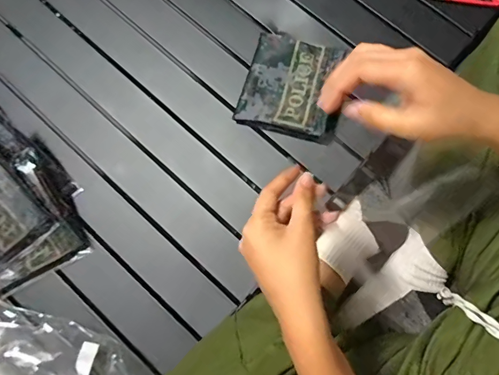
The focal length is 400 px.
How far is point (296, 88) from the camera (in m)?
0.51
